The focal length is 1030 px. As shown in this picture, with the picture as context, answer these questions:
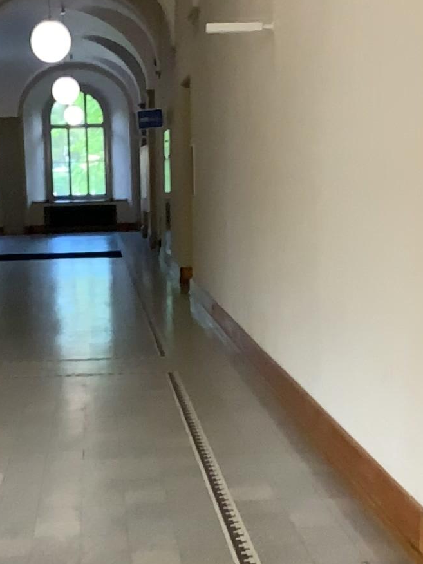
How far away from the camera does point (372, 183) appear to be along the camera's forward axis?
451 cm

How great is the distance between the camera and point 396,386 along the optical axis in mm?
4204

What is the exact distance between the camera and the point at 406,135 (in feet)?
13.2

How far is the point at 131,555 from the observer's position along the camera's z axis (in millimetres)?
3965
